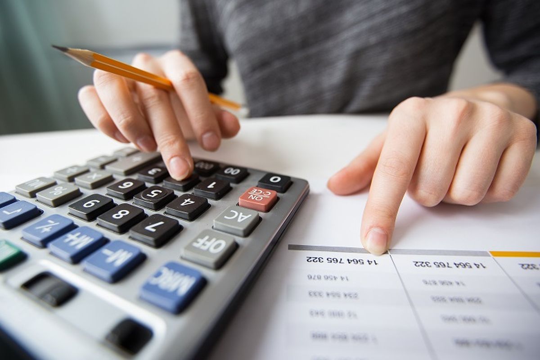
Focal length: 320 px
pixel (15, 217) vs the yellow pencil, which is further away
The yellow pencil
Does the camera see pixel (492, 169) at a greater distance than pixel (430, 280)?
Yes
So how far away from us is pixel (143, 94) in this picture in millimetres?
263 millimeters
